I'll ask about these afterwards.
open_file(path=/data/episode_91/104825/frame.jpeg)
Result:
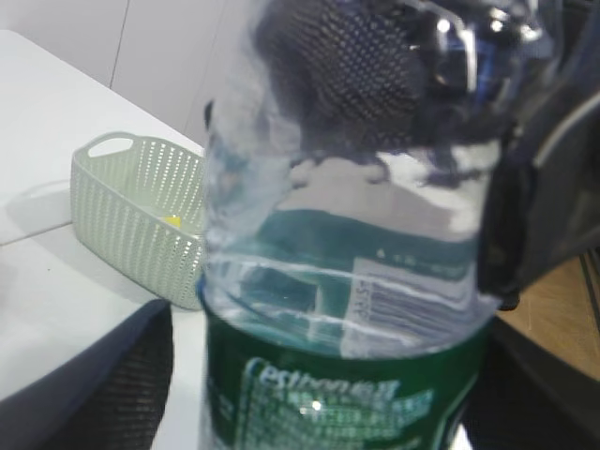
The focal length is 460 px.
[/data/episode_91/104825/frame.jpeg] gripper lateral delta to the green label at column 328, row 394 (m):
right 0.002
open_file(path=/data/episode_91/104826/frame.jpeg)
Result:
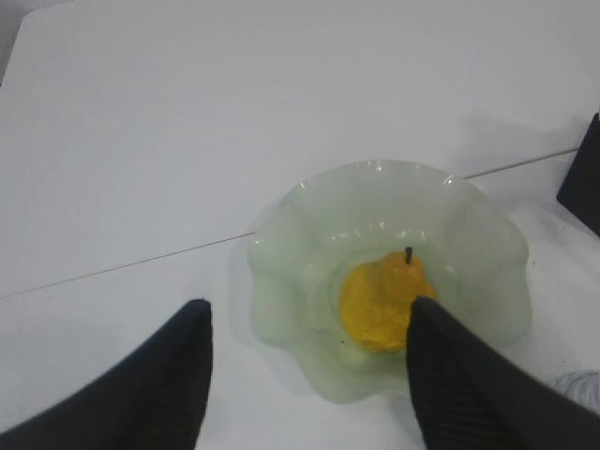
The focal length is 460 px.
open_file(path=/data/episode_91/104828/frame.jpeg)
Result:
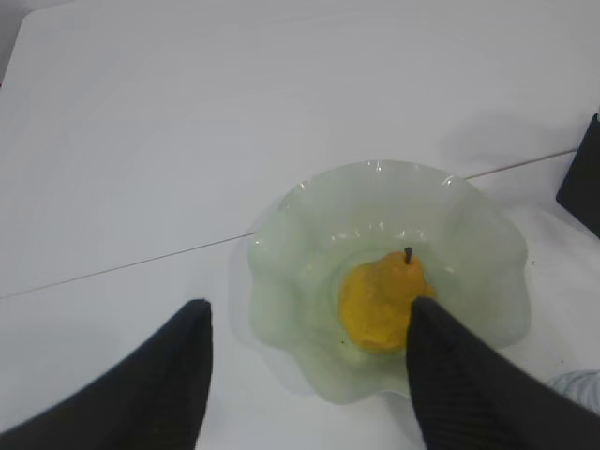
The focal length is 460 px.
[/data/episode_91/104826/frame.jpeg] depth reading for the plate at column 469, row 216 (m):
0.390
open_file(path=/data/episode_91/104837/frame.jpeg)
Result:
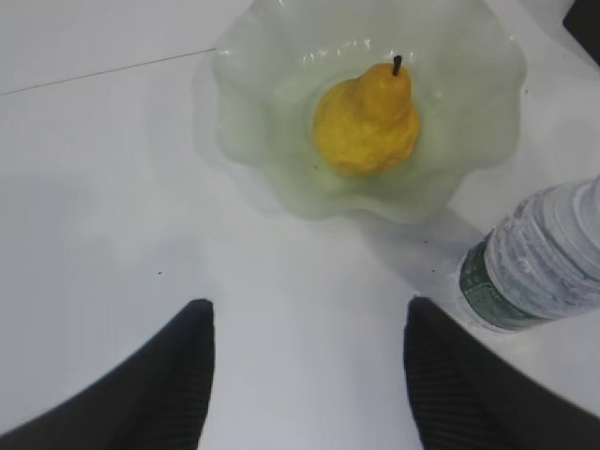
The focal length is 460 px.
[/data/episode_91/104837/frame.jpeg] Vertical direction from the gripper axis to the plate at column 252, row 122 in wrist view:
up
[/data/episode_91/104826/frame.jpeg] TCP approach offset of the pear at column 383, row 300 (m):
0.180
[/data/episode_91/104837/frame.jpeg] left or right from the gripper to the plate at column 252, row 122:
left
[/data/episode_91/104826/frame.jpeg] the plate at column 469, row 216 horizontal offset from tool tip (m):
right 0.138
